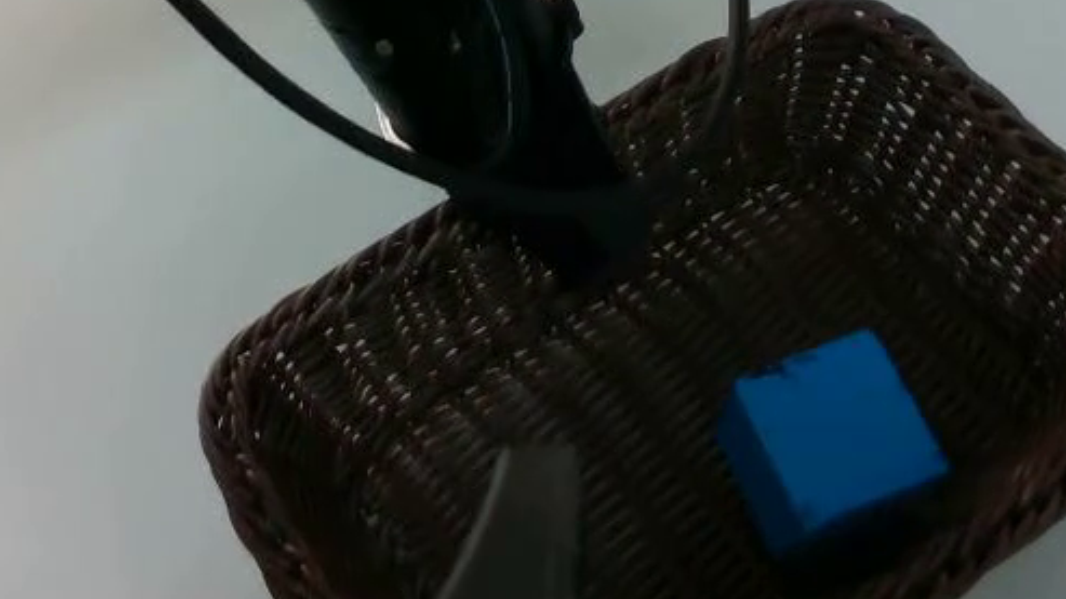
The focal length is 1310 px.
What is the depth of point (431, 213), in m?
0.456
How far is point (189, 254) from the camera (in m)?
0.536
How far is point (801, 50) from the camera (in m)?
0.499
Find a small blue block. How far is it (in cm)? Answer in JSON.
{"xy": [824, 437], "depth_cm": 40.7}
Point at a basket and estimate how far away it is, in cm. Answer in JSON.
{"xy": [878, 193], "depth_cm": 51.3}
